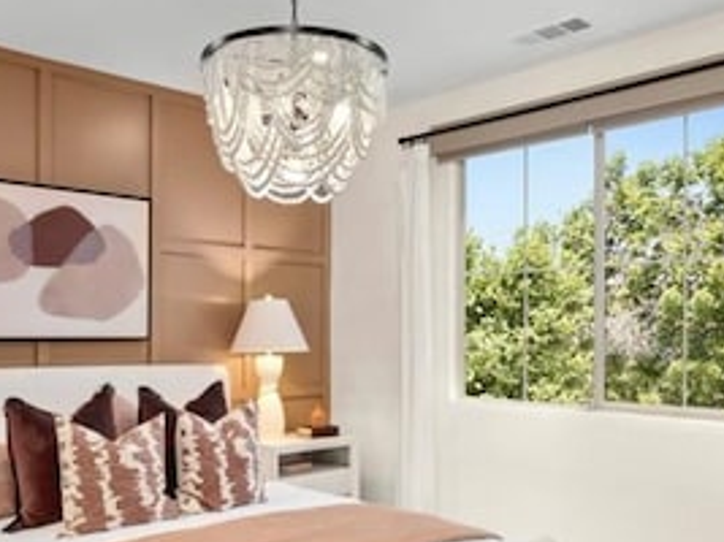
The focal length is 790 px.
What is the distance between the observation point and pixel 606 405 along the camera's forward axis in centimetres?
387

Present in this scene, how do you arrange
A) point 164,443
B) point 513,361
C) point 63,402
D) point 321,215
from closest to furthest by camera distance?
point 164,443 → point 63,402 → point 513,361 → point 321,215

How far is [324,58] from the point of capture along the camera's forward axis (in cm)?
235

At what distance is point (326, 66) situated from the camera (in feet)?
7.71

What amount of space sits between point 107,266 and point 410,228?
66.5 inches

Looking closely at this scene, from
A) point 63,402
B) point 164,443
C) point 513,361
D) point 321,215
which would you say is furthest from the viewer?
point 321,215

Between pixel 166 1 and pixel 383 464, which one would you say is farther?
pixel 383 464

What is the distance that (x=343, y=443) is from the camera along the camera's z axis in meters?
4.44

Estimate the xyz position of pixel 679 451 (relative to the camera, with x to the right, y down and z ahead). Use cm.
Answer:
(140, 81, 352)

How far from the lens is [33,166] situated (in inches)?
149

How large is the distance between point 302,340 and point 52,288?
139cm

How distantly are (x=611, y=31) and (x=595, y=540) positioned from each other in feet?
7.74

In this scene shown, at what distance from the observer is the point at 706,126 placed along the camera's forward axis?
12.1 feet

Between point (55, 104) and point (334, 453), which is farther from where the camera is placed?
point (334, 453)

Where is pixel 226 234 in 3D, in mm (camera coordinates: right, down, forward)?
(-803, -198, 4583)

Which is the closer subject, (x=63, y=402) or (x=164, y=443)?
(x=164, y=443)

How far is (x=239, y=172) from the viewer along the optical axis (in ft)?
8.28

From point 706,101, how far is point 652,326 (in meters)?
1.01

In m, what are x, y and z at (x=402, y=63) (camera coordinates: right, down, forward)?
(0.19, -1.02, 4.08)

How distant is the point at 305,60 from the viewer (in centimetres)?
233

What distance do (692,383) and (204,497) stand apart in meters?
2.24

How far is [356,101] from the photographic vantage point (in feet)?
7.91

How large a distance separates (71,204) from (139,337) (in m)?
0.76
